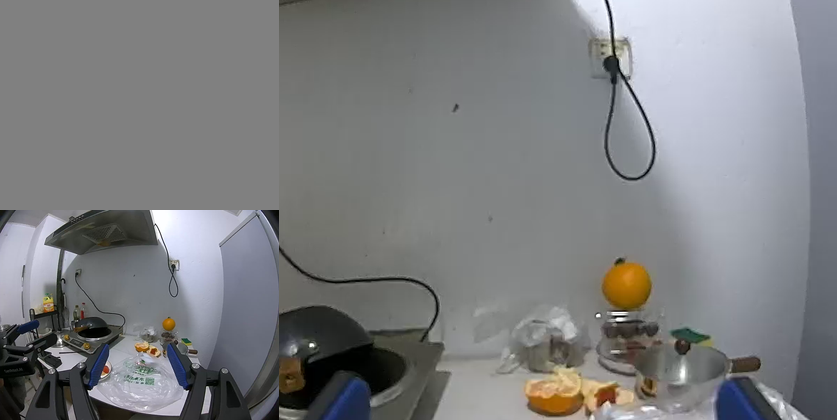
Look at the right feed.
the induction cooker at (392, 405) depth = 22 inches
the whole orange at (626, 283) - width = 4 inches
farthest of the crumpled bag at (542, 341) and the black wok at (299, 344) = the crumpled bag
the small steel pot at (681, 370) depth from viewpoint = 28 inches
